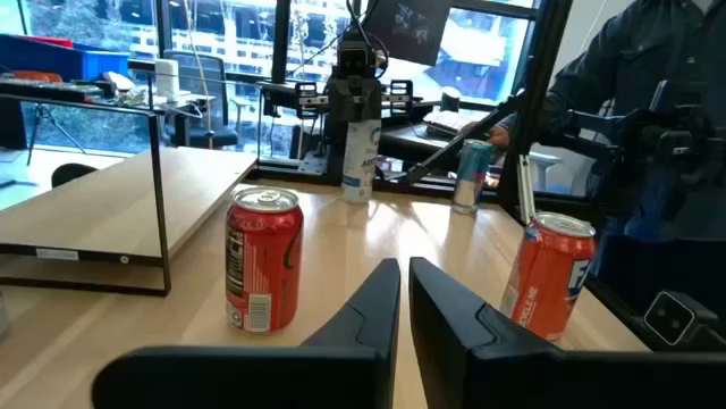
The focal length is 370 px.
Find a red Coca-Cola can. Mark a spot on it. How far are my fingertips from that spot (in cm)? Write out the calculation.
Where the fingertips would meet: pixel (400, 272), depth ≈ 11.0 cm
Red Coca-Cola can: pixel (263, 273), depth ≈ 30.1 cm
Ahead = object depth − fingertip depth = 30.1 − 11.0 = 19.1 cm
Right of the fingertips ≈ -9.4 cm
Down from the fingertips ≈ 3.4 cm
Straight-line distance = √(ahead² + right² + down²) = √(19.1² + (-9.4)² + 3.4²) = 21.6 cm
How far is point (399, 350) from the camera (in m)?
0.34
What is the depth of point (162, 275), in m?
0.37
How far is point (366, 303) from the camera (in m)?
0.07
